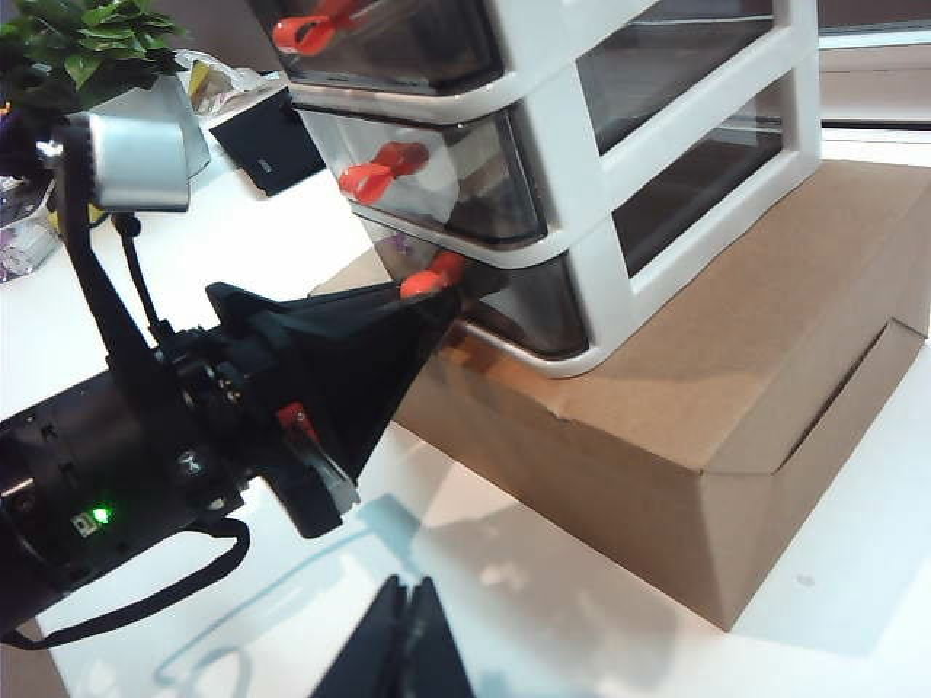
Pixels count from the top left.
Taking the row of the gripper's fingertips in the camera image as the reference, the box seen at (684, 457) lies above it.
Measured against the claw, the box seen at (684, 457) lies right.
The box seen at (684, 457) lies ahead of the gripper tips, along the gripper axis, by 88 millimetres.
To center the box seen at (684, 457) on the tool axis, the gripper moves 69 millimetres right and 47 millimetres down.
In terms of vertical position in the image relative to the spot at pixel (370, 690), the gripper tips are further up.
